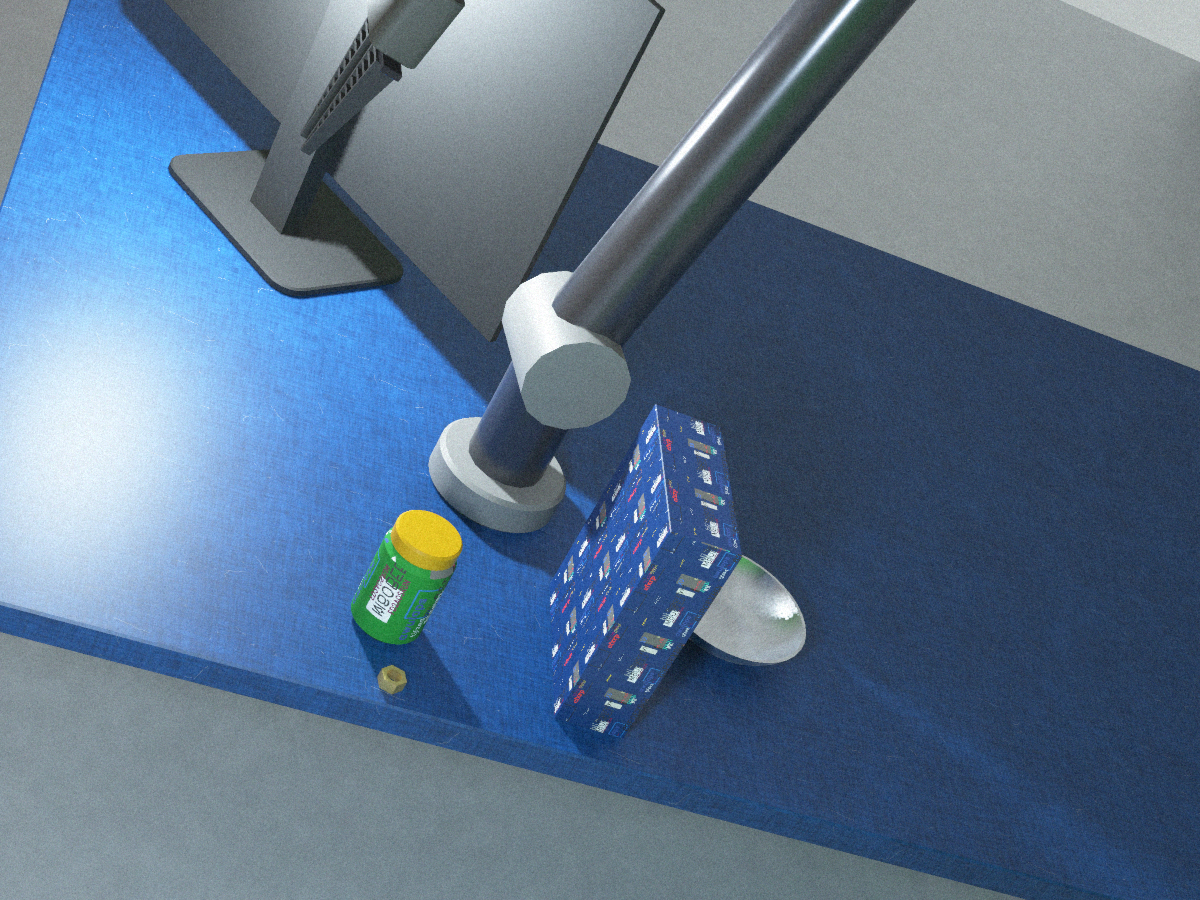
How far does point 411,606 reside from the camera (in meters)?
1.486

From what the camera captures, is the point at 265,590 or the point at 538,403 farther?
the point at 538,403

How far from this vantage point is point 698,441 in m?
1.537

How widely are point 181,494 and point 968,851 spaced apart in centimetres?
73.2

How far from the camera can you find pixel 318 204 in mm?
1963

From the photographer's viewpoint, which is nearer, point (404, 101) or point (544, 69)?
point (544, 69)

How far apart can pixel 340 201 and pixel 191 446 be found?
1.553 ft

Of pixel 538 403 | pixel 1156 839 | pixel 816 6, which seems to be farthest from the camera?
pixel 1156 839

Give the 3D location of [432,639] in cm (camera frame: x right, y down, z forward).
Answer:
(-13.6, 15.4, 154.3)

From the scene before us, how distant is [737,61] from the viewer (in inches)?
179.60

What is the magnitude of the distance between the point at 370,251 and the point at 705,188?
520 mm

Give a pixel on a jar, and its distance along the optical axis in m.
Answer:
(407, 577), 1.468 m

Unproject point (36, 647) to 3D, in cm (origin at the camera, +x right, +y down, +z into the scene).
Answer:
(-64.8, 22.7, 219.0)

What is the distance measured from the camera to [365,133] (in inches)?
71.74

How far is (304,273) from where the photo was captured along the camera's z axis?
185.3 centimetres

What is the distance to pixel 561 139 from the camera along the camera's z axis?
5.451ft

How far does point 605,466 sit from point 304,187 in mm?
402

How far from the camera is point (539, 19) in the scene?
1655 mm

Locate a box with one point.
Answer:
(642, 572)
